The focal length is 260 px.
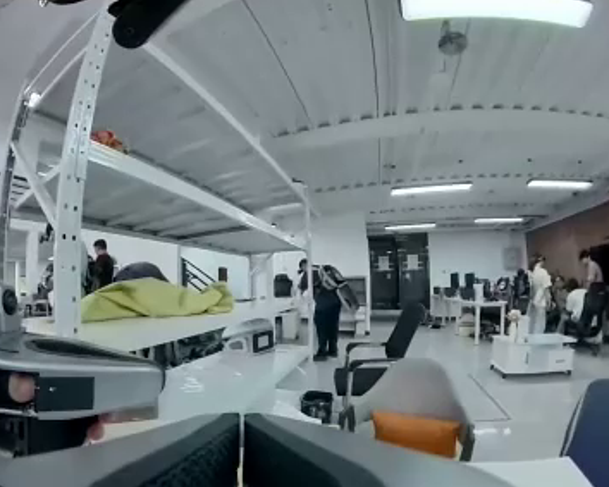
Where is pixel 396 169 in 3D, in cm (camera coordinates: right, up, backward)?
(150.0, 120.2, -429.6)

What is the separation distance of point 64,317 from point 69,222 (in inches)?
7.37

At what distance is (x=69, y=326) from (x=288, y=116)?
9.692ft

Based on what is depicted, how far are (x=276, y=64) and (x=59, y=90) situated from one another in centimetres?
182.3

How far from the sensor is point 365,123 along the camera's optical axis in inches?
117.85

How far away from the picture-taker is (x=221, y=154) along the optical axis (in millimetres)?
1408

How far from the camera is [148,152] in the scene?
125.2 centimetres

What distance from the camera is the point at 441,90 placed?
2.458 metres

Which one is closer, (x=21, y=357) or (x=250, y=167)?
(x=21, y=357)

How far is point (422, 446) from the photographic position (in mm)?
830

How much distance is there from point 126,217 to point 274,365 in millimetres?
1271

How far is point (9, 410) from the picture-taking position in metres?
0.060

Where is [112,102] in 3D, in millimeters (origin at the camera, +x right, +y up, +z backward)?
(-720, 608, -819)

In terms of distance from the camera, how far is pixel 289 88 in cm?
239.7

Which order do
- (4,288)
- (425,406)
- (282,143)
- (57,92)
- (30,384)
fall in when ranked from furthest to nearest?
(282,143) → (425,406) → (57,92) → (4,288) → (30,384)

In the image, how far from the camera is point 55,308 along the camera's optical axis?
326 millimetres

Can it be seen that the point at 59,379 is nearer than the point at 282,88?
Yes

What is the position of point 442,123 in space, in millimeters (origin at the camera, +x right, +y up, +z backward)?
(1559, 1342, -2797)

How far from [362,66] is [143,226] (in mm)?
2224

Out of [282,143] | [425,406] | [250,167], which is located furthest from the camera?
[282,143]

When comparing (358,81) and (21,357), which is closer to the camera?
(21,357)

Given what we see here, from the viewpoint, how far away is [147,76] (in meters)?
0.755

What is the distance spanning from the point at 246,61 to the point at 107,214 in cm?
181.2
